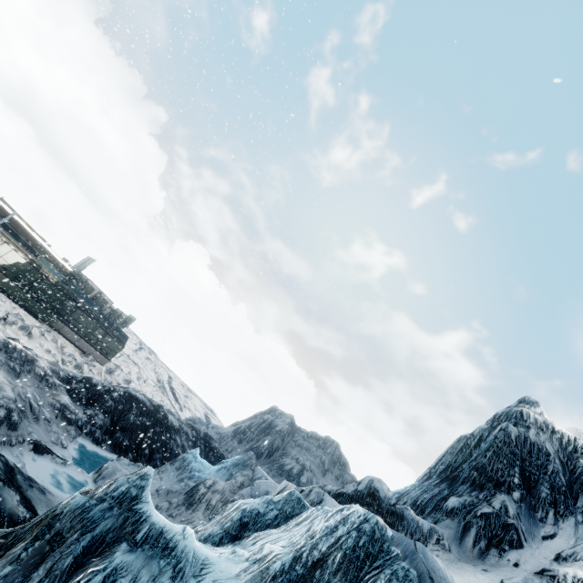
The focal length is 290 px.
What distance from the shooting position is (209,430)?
37.0 meters

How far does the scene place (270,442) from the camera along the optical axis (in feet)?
114

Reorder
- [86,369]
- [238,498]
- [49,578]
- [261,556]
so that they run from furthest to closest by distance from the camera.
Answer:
[86,369] > [238,498] > [261,556] > [49,578]

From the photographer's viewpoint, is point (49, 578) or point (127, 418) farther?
point (127, 418)

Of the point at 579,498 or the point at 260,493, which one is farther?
the point at 579,498

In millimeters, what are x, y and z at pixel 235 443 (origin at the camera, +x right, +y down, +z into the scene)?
(-6606, 17886, 34375)

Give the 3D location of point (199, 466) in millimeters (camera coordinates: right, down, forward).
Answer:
(-4728, 9056, 15055)

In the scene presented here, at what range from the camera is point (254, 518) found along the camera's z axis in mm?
6383

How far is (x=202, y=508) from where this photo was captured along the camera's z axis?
11.8 meters

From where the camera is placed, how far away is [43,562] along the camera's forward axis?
3602 millimetres

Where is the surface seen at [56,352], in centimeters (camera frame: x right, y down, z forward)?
(-1824, 469, 2258)

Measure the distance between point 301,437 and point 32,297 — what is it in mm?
31833

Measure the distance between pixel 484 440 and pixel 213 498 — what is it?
17.3 m

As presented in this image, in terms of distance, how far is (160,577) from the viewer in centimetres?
382

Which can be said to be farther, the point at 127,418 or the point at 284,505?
the point at 127,418

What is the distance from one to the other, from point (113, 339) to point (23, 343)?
29.9ft

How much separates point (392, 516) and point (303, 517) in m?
10.8

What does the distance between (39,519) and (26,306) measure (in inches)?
1062

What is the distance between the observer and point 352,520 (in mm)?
4574

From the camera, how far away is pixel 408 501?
1727 cm

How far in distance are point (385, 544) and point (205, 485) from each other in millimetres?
10777

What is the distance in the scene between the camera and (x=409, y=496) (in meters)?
17.8

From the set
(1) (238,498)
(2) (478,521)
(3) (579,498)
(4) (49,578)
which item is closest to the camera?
(4) (49,578)
